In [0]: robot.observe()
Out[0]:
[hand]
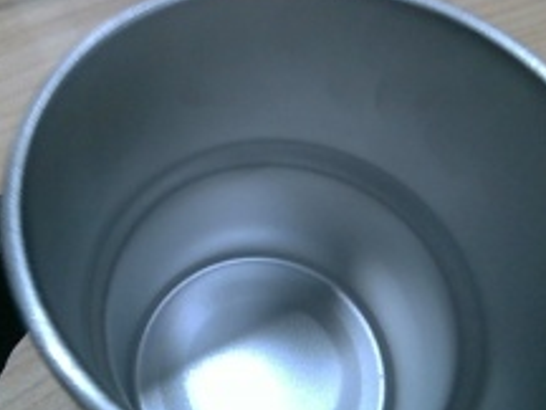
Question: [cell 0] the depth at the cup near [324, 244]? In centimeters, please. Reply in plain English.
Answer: Estimated at 11.4cm.

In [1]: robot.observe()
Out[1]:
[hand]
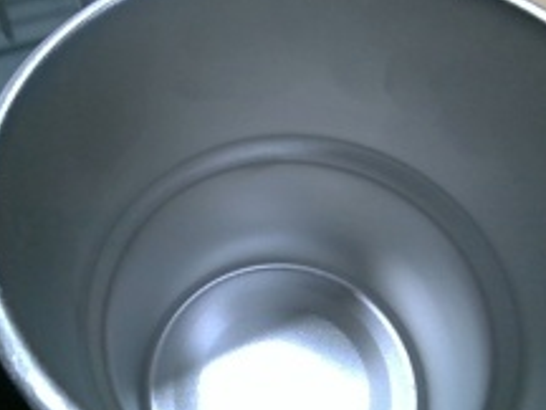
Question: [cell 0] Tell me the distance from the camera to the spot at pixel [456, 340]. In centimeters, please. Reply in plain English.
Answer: Maybe 9.5cm.

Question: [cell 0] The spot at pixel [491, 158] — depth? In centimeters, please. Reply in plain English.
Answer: 8.5cm or so.

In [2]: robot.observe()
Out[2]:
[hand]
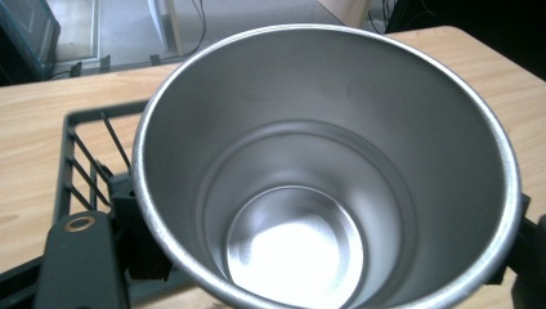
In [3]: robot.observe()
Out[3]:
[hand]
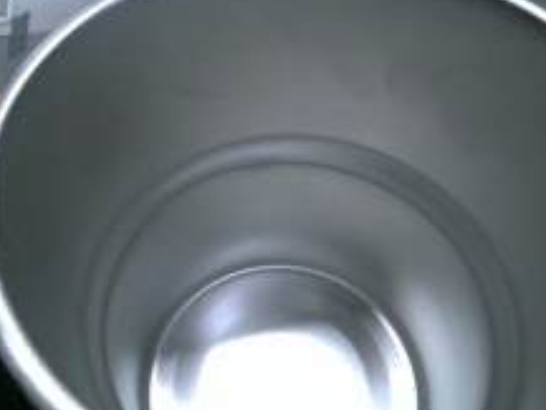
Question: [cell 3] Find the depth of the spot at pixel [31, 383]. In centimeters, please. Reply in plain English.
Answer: It's about 4.7cm away.

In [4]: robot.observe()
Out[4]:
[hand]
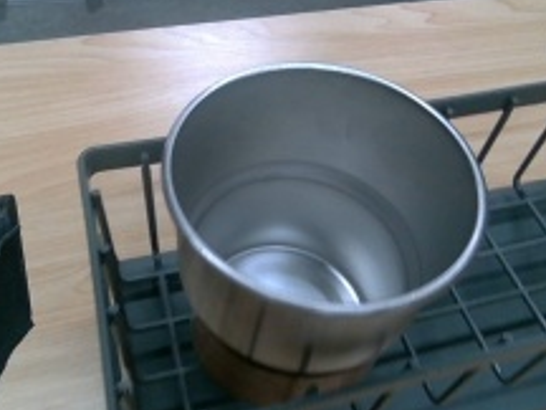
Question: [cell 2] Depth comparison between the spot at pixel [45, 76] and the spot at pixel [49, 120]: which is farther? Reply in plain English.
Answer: The farther one is the spot at pixel [45, 76].

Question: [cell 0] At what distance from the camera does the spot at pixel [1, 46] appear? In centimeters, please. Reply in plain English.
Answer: 19.1cm or so.

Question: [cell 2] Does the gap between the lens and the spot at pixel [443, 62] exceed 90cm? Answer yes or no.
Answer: No.

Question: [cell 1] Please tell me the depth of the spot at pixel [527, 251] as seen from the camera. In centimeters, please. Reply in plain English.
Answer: 8.3cm.

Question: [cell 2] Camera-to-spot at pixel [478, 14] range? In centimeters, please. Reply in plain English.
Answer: Depth: 106.5cm.

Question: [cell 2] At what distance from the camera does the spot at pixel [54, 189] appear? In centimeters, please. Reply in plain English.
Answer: Depth: 25.2cm.

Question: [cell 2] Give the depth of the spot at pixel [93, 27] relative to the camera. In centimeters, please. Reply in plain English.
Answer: Somewhere near 167.4cm.

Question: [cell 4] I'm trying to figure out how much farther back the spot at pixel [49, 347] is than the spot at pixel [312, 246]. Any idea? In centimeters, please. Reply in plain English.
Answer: Looks like 3.1cm.

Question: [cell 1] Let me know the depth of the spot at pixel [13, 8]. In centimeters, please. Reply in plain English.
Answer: 22.8cm from the camera.

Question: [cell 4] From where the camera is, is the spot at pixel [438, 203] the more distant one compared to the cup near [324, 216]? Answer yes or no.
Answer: No.

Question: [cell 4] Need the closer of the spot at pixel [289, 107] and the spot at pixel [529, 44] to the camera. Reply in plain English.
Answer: Should be the spot at pixel [289, 107].

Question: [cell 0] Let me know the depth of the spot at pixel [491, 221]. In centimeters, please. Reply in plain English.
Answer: The depth is 8.7cm.

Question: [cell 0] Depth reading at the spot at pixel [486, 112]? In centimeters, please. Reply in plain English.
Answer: Maybe 8.3cm.

